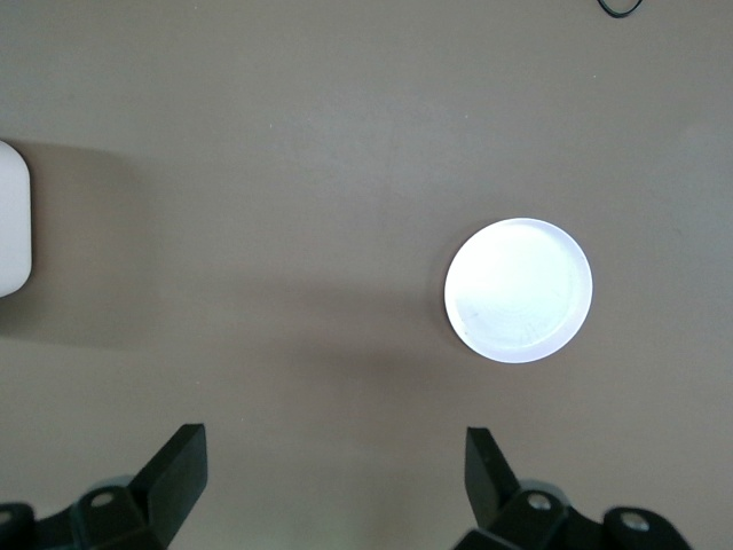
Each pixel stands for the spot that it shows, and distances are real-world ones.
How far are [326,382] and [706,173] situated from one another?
0.549 metres

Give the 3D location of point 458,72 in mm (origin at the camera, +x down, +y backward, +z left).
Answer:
(-246, -532, -108)

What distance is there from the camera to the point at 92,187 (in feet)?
1.830

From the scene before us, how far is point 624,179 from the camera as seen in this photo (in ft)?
1.802

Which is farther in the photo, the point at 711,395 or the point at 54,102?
the point at 711,395

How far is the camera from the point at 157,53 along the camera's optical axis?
532 mm

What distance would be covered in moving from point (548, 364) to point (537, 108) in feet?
1.076

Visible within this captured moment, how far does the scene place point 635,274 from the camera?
56.8 centimetres

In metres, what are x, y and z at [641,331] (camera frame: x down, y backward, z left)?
(0.072, -0.579, -0.359)

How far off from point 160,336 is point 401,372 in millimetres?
324

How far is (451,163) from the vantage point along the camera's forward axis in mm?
549

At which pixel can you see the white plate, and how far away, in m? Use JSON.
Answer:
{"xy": [518, 290], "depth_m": 0.569}

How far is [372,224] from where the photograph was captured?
561mm

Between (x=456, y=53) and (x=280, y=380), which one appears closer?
(x=456, y=53)

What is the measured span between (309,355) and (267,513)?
24.4 cm

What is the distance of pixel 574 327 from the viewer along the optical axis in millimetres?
568

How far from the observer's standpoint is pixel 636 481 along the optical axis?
0.612 meters
